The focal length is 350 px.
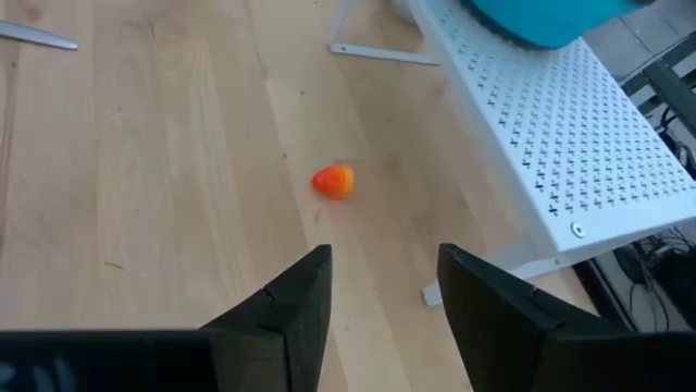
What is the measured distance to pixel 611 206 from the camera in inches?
8.96

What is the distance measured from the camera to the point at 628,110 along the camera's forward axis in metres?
0.318

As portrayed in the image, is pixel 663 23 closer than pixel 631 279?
No

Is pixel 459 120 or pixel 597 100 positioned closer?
pixel 597 100

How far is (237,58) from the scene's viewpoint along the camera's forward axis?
13.75 inches

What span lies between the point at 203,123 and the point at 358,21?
0.279 meters

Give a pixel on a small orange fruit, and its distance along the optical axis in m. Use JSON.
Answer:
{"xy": [334, 181], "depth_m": 0.298}

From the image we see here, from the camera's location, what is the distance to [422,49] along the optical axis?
19.55 inches

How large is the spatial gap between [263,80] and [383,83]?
14.8 centimetres

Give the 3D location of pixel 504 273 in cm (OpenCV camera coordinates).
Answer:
(3.7, 1.8, 8.3)

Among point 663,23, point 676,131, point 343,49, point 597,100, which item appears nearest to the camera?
point 597,100

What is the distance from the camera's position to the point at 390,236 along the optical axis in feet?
1.041

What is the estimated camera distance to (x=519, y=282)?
0.254 feet

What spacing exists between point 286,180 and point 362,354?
0.152 metres

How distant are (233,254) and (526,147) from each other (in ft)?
0.701

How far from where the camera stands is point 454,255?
95 millimetres

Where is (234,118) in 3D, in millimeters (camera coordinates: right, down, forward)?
(-103, -72, 313)

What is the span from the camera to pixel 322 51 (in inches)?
16.02
